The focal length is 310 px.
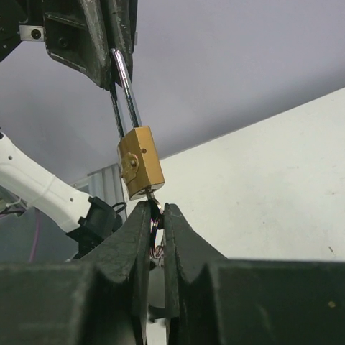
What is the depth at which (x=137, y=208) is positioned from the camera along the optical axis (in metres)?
0.134

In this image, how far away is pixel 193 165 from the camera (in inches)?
30.98

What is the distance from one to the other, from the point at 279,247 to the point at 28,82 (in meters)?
0.615

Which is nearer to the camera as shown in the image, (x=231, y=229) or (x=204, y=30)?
(x=231, y=229)

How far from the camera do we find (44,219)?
2.632 feet

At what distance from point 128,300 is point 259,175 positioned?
0.672 m

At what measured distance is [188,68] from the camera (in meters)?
0.737

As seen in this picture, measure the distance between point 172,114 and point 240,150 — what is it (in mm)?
196

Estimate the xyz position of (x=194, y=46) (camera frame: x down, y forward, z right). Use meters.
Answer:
(-0.286, 0.706, 0.049)

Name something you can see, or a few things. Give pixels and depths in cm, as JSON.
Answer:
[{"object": "key", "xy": [154, 210], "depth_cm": 13.9}]

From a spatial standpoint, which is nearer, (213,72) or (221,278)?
(221,278)

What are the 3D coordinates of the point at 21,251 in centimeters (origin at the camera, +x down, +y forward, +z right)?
(19.2, 74.2, -36.7)

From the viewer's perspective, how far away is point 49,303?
0.101 ft

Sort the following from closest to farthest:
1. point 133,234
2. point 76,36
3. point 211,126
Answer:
point 133,234 < point 76,36 < point 211,126

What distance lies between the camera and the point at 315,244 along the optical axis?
554 mm

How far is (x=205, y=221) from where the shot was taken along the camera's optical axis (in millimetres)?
657

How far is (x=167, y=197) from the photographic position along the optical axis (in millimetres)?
736

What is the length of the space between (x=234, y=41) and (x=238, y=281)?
768mm
